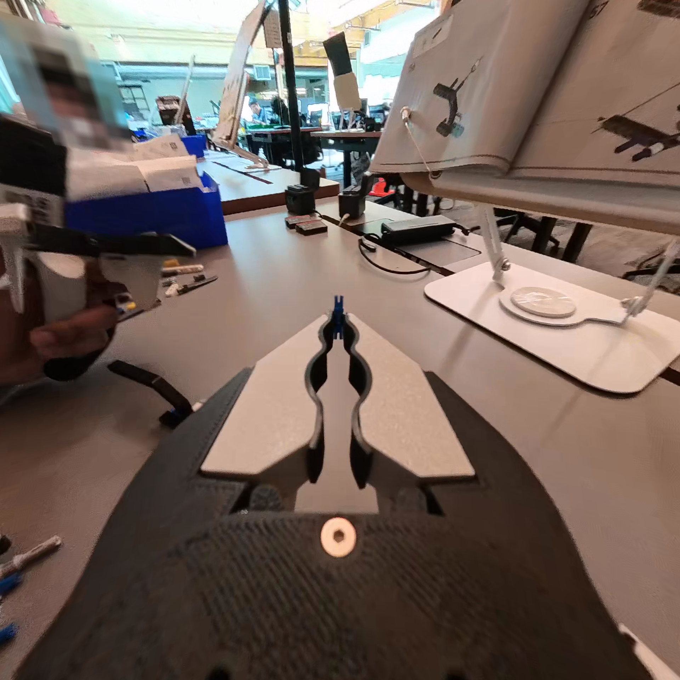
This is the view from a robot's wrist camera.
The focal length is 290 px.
Which has the lower depth value, the white metal stand near (551, 331) or the blue bin near (165, 217)?
The white metal stand
Relative to the camera, is the curved black lego beam near (154, 383) farther off than pixel (446, 394)? True or false?
True
Between the instruction booklet near (515, 92) and the curved black lego beam near (154, 383), what's the distance, in millimeters?
About 319 millimeters
How far are the white metal stand near (551, 331) and the blue bin near (165, 217) from each other, in millimeters?
About 568 millimeters
The instruction booklet near (515, 92) is how far from the camera, in millimeters?
About 191 millimeters
Tell me how far into the scene pixel (140, 66) sits, measured from the camera. (Unit: millimeters)
About 4578 millimeters
